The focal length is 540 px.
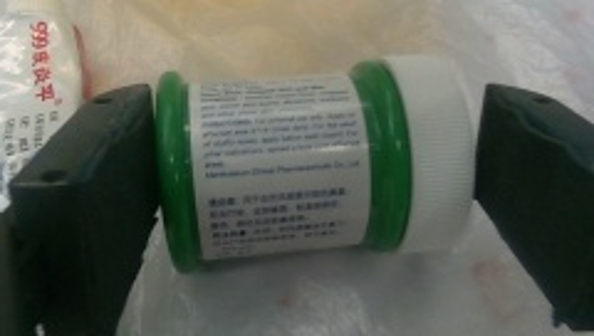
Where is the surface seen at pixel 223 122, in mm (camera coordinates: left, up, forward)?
(12, 7, 87)

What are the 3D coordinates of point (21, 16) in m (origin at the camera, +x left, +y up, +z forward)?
(0.067, 0.037, 0.128)

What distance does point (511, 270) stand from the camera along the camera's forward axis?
118mm

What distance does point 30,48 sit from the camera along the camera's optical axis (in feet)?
0.400

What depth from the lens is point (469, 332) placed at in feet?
0.363

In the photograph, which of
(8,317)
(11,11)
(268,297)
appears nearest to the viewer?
(8,317)

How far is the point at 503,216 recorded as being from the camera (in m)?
0.089

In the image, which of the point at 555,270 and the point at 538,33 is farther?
the point at 538,33

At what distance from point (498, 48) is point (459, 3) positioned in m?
0.020

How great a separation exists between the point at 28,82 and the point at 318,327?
82 millimetres

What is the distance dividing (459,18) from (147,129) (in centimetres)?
10.9

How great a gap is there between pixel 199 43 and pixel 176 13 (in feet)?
0.046

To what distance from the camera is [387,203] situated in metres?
0.091

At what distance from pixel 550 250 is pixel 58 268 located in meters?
0.069

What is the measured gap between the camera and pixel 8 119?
0.114 m

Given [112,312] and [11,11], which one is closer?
[112,312]

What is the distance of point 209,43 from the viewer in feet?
0.482

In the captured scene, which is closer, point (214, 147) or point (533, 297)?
point (214, 147)

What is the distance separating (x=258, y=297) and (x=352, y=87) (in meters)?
0.047

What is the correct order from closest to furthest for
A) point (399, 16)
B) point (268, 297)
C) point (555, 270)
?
point (555, 270) → point (268, 297) → point (399, 16)

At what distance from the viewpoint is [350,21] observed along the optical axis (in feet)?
0.512

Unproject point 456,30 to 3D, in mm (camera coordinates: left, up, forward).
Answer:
(-47, 40, 157)

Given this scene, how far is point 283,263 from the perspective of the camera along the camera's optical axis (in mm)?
114
